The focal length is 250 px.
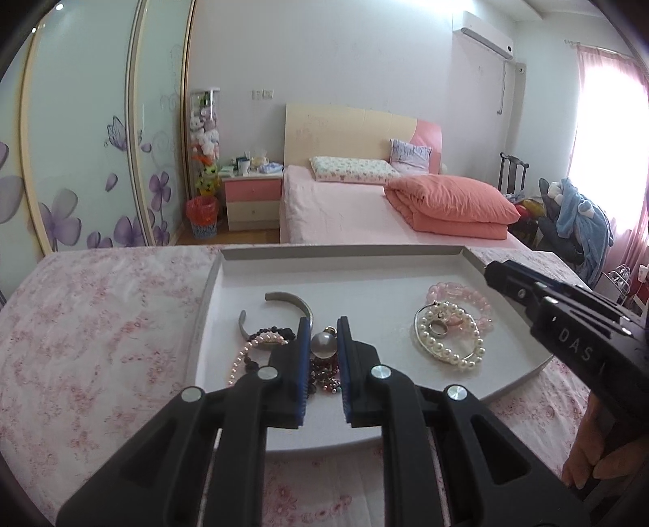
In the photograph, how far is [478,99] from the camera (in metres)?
1.854

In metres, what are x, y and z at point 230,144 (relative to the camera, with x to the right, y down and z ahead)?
(-0.795, -1.019, 1.843)

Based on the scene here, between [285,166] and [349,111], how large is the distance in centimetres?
72.2

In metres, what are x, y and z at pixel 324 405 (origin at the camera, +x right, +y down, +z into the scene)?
(0.001, 0.100, 0.156)

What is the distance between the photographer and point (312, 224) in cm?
110.9

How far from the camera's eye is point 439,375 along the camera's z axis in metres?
0.179

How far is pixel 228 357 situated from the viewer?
0.180m

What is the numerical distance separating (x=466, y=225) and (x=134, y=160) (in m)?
1.824

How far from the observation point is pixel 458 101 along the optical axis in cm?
187.0

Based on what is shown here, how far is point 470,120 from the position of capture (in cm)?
199.4

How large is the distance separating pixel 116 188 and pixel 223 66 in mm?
1370

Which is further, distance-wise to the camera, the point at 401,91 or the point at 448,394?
the point at 401,91

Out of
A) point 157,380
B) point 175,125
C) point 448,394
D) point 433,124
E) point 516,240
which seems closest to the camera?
point 448,394

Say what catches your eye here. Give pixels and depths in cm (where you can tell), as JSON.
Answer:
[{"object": "folded coral quilt", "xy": [450, 204], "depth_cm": 105.7}, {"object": "air conditioner", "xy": [484, 34]}, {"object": "pink floral cloth", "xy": [101, 324]}, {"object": "pink-and-cream nightstand", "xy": [252, 200], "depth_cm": 180.5}, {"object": "pale headboard", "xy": [345, 134], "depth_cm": 189.7}, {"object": "red bin", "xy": [201, 216], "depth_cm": 167.0}]

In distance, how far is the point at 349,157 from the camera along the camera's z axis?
2.004 metres

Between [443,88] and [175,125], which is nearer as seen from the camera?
[175,125]

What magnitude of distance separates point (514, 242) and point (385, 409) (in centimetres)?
159.4

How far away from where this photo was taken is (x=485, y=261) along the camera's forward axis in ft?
1.173
